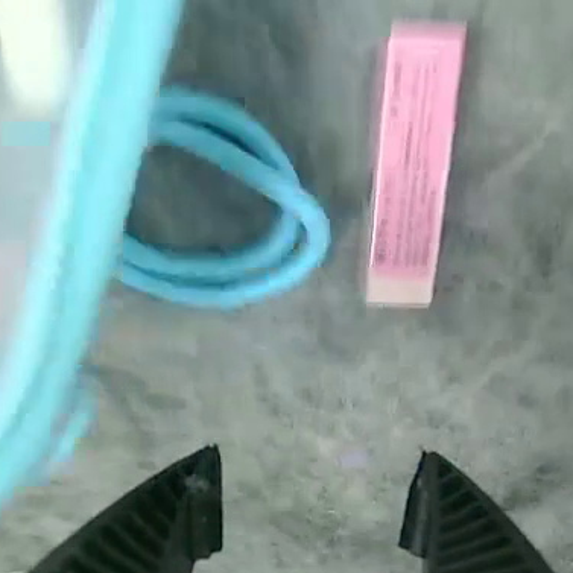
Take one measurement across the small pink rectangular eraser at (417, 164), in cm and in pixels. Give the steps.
Real size ~ 1.7 cm
Endpoints: (374, 159), (448, 168)
Size in the image = sqrt((448 - 374)**2 + (168 - 159)**2) = 75 px
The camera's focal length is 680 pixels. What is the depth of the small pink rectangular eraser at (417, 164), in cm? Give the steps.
Depth = focal length * real size / size in the image = 680 * 1.7 / 75 = 15.4 cm
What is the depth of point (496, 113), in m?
0.16
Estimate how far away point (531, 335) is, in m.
0.18
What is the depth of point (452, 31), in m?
0.14
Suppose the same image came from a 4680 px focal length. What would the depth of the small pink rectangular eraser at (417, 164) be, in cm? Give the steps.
Depth = focal length * real size / size in the image = 4680 * 1.7 / 75 = 106.1 cm
